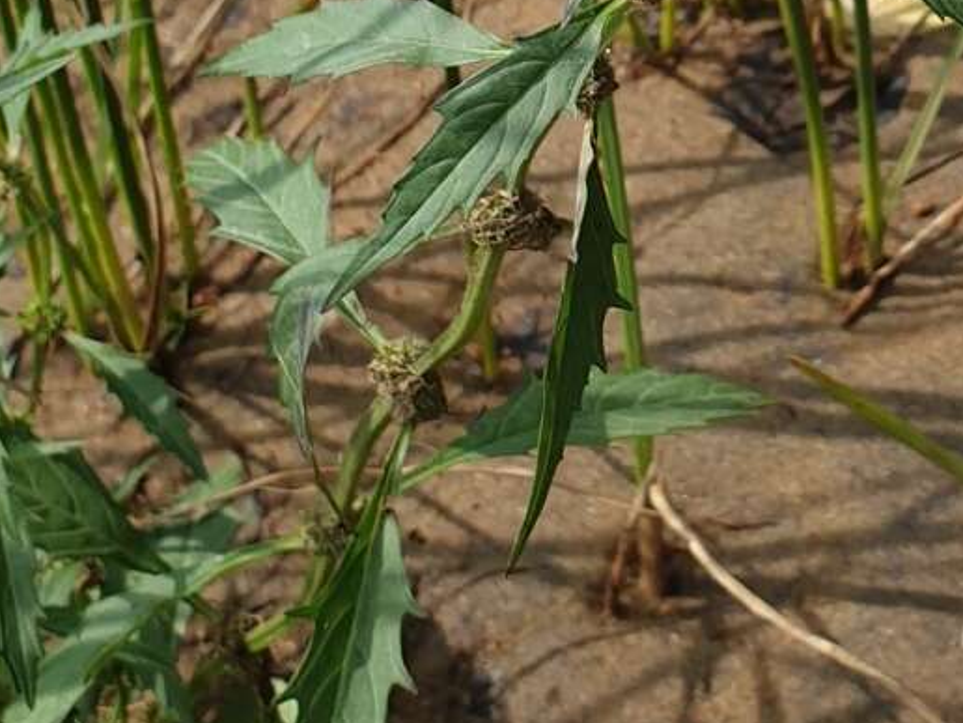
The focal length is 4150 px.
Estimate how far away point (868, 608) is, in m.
0.695
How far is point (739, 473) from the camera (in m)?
0.715
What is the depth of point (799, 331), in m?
0.733
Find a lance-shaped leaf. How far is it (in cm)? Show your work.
Pixel: (575, 329)
Edge pixels: (517, 559), (598, 139)
Size in the image = sqrt((598 - 517)^2 + (559 - 139)^2) = 428 px
True size: about 5.4 cm
Depth = focal length * true size / size in the image = 4150 * 5.4 / 428 = 52.4 cm
